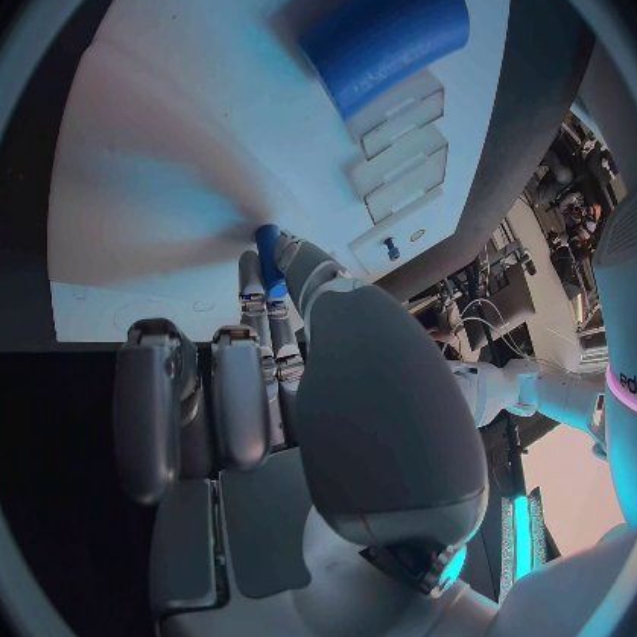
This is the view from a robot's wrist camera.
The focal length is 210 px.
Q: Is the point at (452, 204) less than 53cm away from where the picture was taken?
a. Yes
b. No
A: a
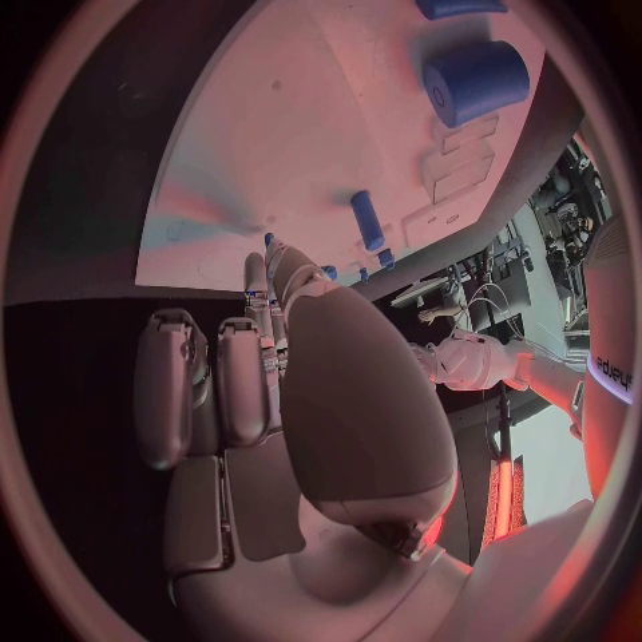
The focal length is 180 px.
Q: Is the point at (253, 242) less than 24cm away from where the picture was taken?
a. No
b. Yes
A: b
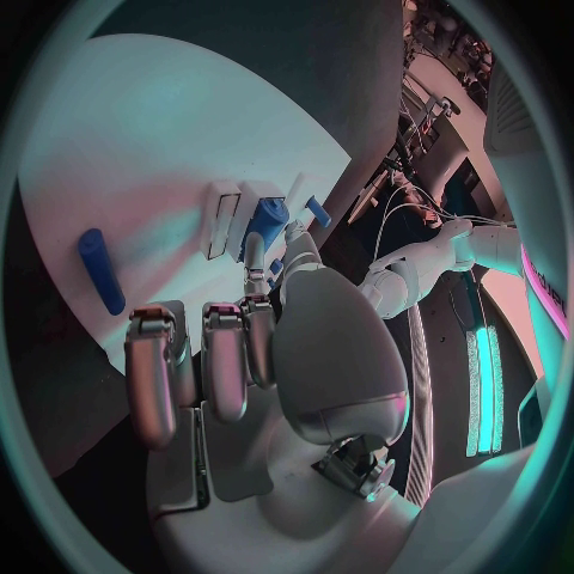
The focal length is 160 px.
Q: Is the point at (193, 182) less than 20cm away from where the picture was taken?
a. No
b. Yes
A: b
